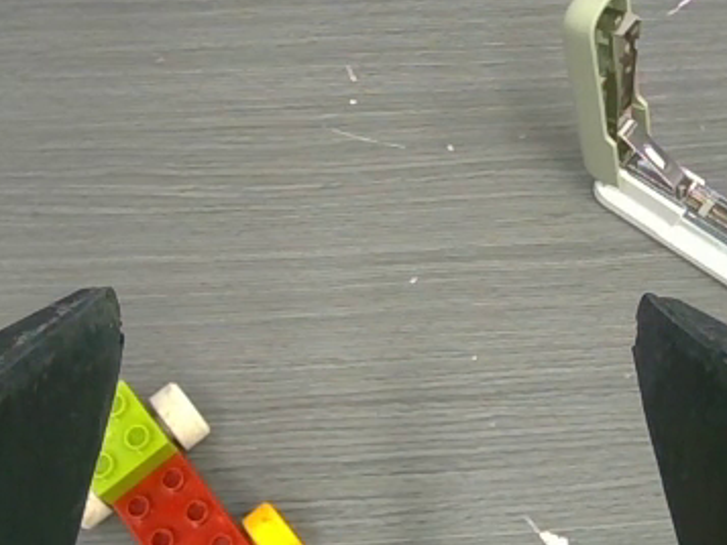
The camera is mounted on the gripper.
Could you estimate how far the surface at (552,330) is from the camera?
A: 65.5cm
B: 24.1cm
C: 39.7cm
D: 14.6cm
C
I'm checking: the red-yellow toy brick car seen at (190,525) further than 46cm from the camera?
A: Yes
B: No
B
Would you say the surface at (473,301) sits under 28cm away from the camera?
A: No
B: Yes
A
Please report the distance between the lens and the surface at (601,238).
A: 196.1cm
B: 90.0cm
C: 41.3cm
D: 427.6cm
C
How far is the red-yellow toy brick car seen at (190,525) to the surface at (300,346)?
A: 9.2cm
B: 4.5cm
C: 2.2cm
A
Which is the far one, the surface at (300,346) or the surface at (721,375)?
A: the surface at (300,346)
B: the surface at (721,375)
A
